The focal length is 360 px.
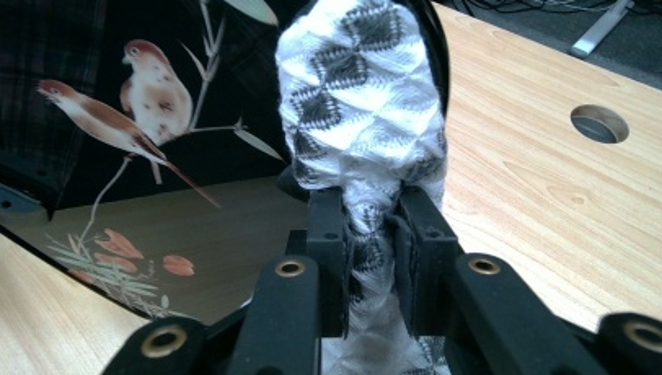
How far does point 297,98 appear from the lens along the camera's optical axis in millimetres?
84

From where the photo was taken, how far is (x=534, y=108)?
333mm

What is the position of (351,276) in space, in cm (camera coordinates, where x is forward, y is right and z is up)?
(8.9, 0.5, -2.2)

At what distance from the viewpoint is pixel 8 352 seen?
223 millimetres

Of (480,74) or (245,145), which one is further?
(480,74)

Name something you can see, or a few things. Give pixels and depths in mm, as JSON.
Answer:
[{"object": "cloth", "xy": [361, 103], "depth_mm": 82}]

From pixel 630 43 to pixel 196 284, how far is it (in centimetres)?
193.3

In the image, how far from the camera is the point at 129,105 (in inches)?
4.55

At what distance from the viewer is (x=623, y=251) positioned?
251 mm

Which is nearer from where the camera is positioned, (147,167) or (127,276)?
(147,167)

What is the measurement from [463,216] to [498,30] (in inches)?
10.35

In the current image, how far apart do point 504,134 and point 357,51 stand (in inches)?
11.04

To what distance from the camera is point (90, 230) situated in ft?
0.517

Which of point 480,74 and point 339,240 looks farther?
point 480,74

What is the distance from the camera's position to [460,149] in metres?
0.307

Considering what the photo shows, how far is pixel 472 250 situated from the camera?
25.4 centimetres

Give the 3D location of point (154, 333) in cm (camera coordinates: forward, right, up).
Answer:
(5.6, -2.8, -2.3)

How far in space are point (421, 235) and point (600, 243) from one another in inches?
10.08
